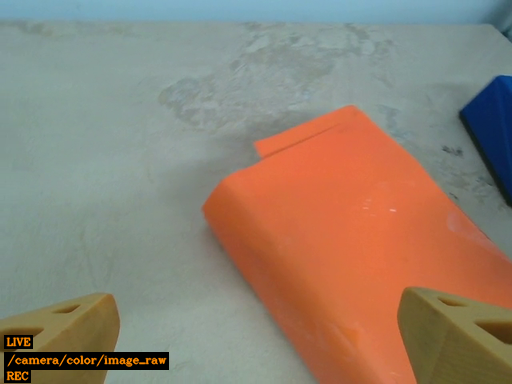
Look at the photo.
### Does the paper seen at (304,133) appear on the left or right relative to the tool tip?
right

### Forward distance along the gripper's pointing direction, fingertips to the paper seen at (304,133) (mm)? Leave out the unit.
183

